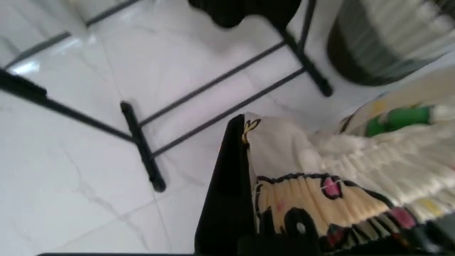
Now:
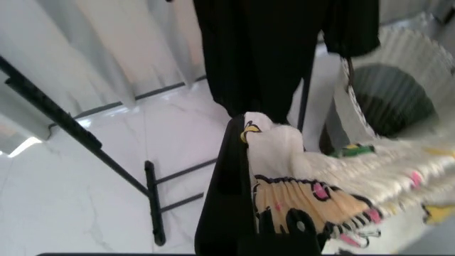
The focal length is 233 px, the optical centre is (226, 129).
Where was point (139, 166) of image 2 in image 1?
[115, 109]
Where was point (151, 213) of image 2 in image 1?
[143, 160]
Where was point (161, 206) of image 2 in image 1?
[152, 151]
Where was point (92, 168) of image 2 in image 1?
[59, 121]
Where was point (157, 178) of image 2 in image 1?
[139, 120]
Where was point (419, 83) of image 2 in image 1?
out of view
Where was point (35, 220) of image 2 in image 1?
[10, 189]
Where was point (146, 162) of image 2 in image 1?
[122, 103]
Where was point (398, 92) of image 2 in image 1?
out of view
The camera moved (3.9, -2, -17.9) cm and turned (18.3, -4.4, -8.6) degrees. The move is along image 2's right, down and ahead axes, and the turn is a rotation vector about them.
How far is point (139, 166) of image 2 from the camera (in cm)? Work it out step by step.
Match in image 1: (115, 109)
Lens distortion: small
Corrected for the turn = (115, 109) rotated by (-18.3, 4.4, 8.6) degrees = (134, 169)
Disparity in x = 134 - 139 = -5 px, too small to triangulate
Depth by eye ~ 117.4 cm
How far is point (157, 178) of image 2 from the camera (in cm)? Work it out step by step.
Match in image 1: (139, 120)
Lens distortion: small
Corrected for the turn = (139, 120) rotated by (-18.3, 4.4, 8.6) degrees = (153, 183)
Disparity in y = 183 - 178 = 5 px, too small to triangulate
Depth by eye ~ 111.7 cm
